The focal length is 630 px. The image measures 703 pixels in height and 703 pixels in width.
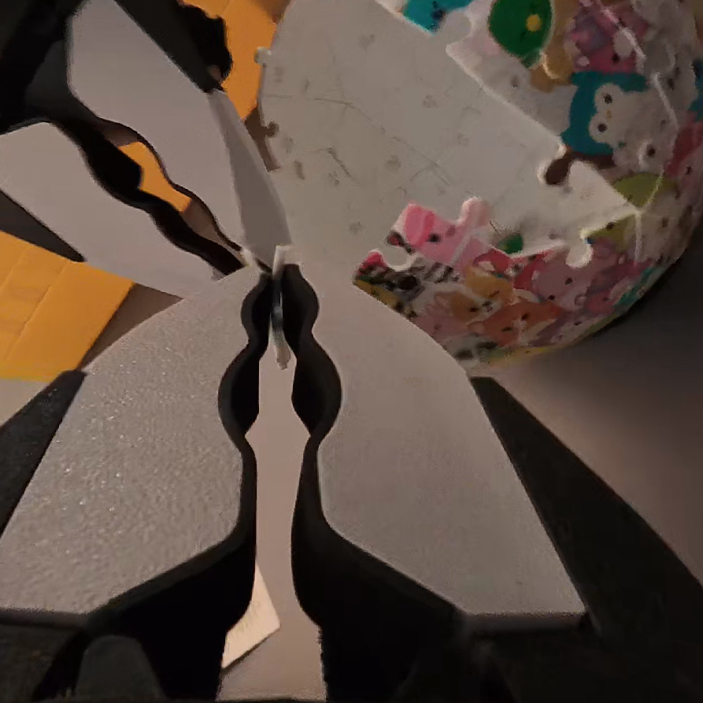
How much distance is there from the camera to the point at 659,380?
0.20m

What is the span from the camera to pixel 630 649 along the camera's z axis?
6.6 centimetres

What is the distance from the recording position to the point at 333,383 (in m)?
0.10

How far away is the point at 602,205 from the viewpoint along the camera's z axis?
0.413 feet

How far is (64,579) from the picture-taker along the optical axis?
0.07m

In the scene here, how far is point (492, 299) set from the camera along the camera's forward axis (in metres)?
0.14

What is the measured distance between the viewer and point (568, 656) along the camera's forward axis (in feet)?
0.21

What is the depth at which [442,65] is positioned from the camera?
116mm
